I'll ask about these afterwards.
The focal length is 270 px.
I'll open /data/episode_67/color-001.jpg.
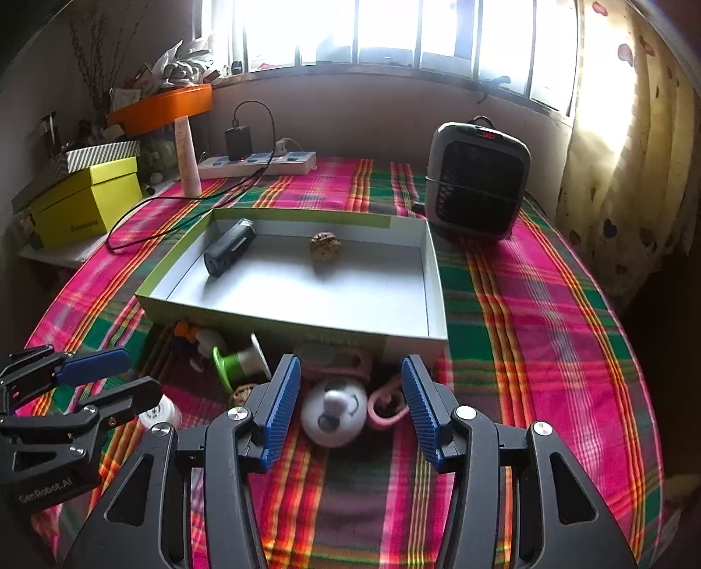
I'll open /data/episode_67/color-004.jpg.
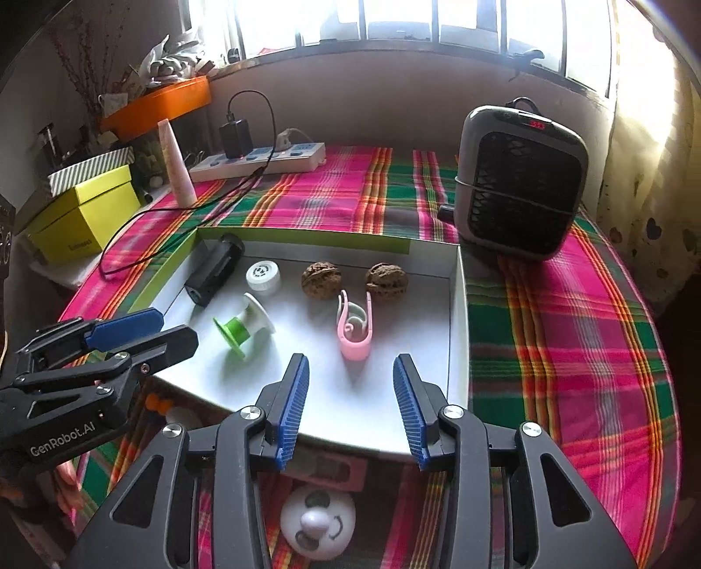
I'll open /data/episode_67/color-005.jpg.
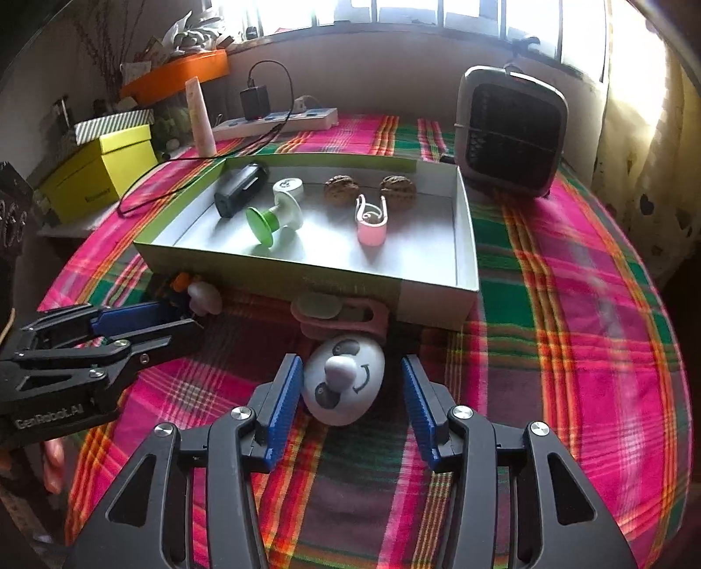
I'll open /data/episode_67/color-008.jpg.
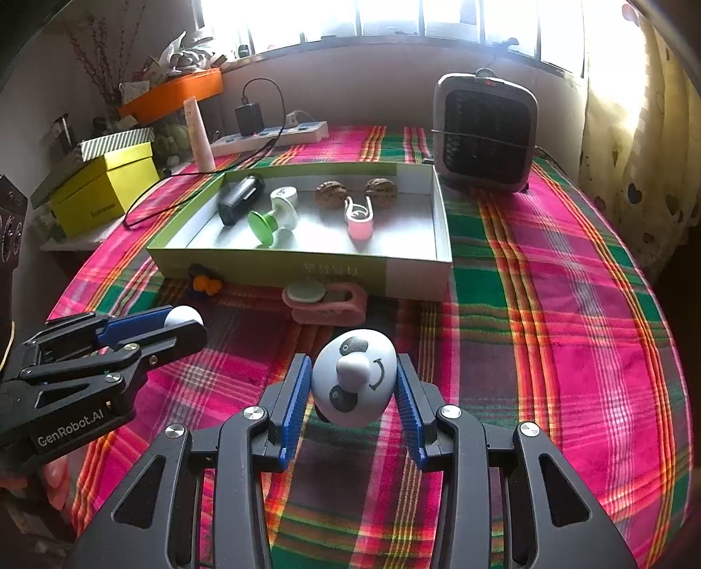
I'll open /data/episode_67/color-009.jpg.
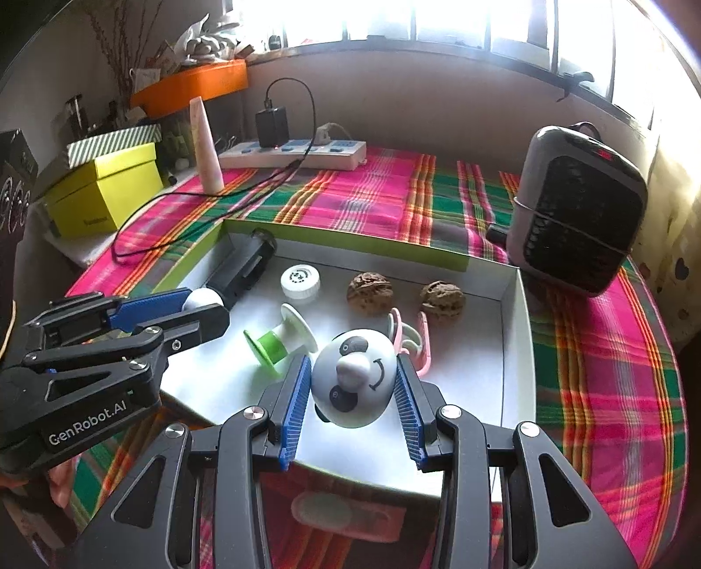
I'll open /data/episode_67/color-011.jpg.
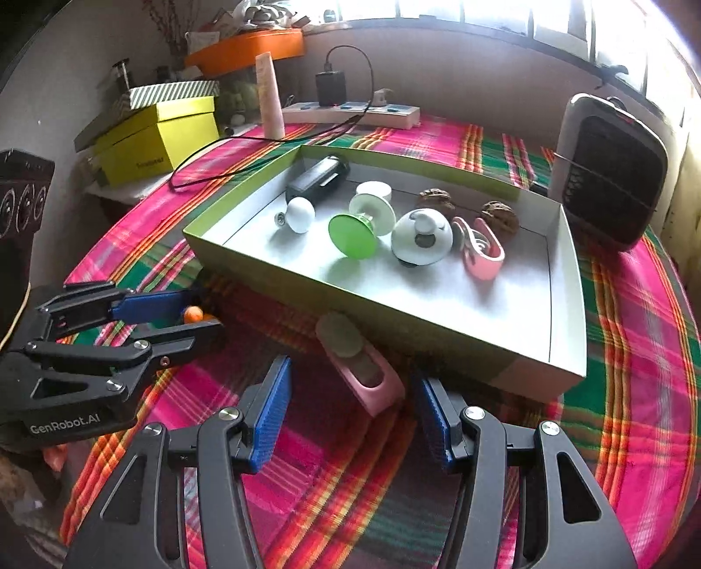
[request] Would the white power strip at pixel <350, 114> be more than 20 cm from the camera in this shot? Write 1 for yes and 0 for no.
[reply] 1
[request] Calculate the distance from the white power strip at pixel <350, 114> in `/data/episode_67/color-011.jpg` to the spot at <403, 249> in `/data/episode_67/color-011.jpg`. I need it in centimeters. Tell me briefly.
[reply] Somewhere around 32.9 cm.
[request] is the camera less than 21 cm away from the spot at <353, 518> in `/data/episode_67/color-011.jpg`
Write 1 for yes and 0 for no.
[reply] 1
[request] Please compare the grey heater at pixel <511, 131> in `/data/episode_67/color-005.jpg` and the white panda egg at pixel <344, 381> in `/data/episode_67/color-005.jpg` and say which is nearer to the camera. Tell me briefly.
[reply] The white panda egg is nearer.
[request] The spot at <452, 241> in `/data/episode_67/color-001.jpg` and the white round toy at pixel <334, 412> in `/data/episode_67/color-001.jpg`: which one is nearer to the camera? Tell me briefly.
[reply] The white round toy at pixel <334, 412> in `/data/episode_67/color-001.jpg` is closer to the camera.
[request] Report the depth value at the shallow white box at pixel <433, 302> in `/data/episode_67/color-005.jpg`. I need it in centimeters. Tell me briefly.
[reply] It's 12.9 cm away.
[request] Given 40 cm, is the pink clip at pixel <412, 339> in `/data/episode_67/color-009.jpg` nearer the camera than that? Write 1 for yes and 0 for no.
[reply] 1
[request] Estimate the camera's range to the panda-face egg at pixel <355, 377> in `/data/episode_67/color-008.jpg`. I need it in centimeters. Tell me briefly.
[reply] Its depth is about 10.2 cm.
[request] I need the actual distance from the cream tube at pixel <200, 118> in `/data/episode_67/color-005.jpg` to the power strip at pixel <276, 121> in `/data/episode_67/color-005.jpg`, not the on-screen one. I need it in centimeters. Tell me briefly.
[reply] Looks like 13.2 cm.
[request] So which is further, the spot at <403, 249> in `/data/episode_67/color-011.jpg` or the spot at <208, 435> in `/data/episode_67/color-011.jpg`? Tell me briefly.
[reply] The spot at <403, 249> in `/data/episode_67/color-011.jpg`, I'd say.
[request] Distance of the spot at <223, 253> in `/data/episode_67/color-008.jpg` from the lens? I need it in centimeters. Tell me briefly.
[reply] 17.0 cm or so.
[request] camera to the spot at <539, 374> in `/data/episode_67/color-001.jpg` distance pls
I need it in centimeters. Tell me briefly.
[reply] It's roughly 16.8 cm from the lens.
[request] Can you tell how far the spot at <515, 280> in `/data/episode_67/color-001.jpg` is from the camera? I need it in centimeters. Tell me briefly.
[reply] Its depth is about 24.9 cm.
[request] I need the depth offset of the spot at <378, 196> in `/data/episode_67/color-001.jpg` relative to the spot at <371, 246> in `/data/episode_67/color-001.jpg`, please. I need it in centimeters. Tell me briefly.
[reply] Around 10.1 cm, I think.
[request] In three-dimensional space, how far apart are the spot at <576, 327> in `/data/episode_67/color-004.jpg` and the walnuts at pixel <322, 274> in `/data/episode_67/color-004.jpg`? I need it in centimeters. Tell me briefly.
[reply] About 21.5 cm, straight-line.
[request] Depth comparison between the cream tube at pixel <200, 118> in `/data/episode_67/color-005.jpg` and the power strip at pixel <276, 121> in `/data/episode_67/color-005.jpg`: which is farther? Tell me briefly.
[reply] Looks like the power strip.
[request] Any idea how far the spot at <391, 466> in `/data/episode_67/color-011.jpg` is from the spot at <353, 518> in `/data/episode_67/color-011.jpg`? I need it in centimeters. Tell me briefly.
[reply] ~2.9 cm
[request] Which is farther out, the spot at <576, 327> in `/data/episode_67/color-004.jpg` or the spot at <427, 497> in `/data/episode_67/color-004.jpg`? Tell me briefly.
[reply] My answer is the spot at <576, 327> in `/data/episode_67/color-004.jpg`.
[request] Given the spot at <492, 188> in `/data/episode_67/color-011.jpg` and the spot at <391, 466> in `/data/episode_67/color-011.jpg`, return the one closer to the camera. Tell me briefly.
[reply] It looks like the spot at <391, 466> in `/data/episode_67/color-011.jpg` is nearer.
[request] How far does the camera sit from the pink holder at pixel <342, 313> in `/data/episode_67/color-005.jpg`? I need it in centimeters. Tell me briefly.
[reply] Around 13.0 cm.
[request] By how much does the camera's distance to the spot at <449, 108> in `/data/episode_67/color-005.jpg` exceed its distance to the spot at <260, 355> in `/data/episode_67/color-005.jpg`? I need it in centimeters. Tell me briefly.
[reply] Around 30.5 cm, I think.
